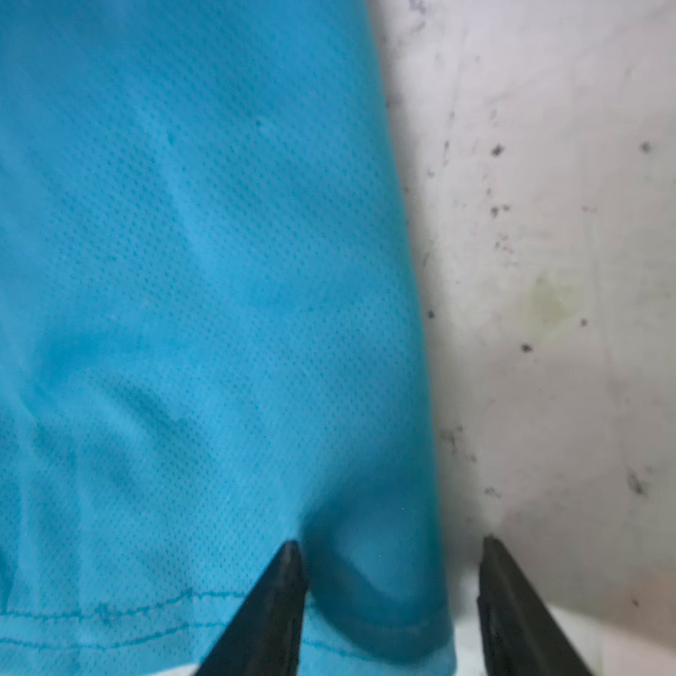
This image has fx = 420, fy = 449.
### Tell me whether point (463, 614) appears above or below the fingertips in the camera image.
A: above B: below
B

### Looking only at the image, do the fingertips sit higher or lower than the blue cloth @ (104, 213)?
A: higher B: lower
B

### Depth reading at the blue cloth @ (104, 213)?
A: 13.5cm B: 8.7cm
B

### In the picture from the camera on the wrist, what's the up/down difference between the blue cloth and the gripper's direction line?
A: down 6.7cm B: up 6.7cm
B

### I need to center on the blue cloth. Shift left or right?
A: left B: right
A

